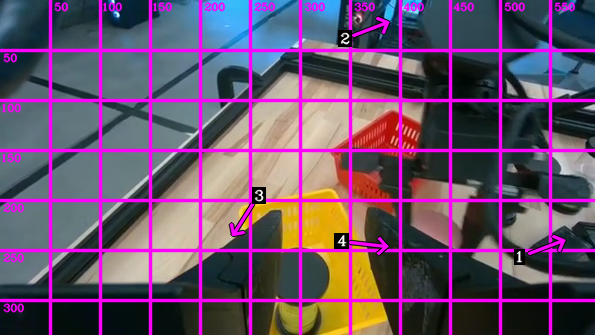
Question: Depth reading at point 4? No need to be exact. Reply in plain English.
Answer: Roughly 9 cm.

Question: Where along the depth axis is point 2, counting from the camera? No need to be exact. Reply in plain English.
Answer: Roughly 250 cm.

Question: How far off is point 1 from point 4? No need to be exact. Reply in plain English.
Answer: About 40 cm.

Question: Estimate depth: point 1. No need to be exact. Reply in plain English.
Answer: Around 36 cm.

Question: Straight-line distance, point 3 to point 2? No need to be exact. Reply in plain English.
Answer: 263 cm or so.

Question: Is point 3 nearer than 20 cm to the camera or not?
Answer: No.

